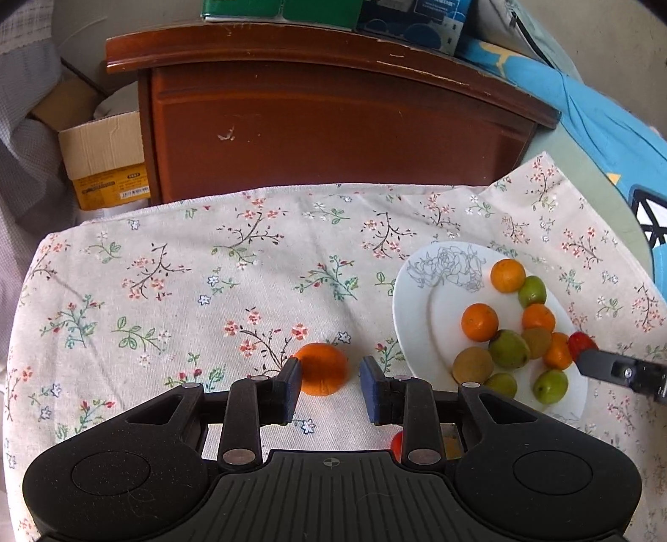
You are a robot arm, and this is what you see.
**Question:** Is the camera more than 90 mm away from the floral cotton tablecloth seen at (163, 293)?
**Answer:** yes

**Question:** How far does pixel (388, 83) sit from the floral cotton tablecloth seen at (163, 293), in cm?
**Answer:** ~25.5 cm

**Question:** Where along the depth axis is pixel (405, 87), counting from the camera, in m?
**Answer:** ~0.252 m

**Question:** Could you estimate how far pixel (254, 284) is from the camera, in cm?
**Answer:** ~22.9 cm

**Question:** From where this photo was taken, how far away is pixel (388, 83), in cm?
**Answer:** ~24.4 cm

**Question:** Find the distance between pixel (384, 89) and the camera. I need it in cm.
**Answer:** ~24.9 cm

